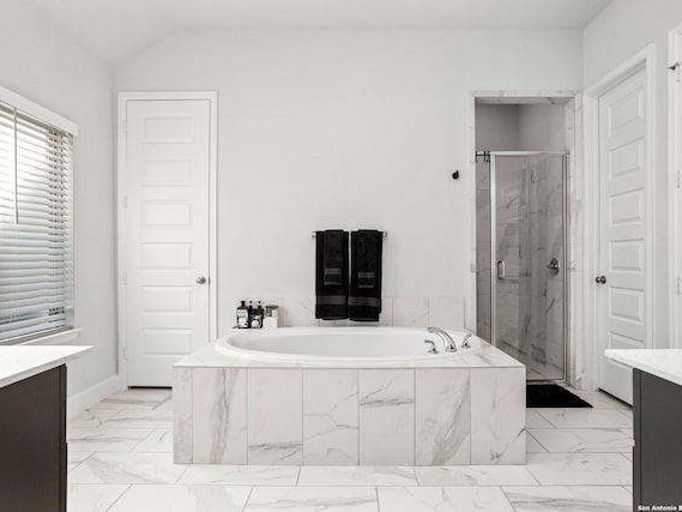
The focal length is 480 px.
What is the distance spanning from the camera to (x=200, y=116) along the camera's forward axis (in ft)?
11.3

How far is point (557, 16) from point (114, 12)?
2.86 m

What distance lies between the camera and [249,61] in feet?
11.3

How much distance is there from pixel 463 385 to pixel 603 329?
1.59 meters

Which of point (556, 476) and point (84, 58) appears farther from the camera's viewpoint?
point (84, 58)

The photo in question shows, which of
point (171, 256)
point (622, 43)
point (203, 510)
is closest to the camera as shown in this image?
point (203, 510)

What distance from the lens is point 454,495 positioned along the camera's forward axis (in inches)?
74.8

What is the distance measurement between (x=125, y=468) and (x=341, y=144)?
234 centimetres

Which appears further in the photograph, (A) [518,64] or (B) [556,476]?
(A) [518,64]

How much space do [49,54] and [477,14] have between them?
2.64 meters

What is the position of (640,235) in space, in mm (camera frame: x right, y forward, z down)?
(1783, 2778, -121)

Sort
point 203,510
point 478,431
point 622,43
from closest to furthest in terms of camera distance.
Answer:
point 203,510 < point 478,431 < point 622,43

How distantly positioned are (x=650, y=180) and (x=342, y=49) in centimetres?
216

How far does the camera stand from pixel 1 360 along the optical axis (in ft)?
4.18

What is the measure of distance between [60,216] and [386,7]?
240cm

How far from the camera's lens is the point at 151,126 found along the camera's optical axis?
3.46 m

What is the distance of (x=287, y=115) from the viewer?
11.2ft

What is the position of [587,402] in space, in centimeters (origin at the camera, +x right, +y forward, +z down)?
(160, 303, 95)

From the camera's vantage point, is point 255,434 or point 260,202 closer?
point 255,434

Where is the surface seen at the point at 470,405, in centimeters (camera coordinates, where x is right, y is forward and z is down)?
(60, 219, 69)

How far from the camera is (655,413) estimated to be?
109cm

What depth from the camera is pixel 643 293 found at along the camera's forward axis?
2.76 meters

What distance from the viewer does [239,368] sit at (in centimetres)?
225
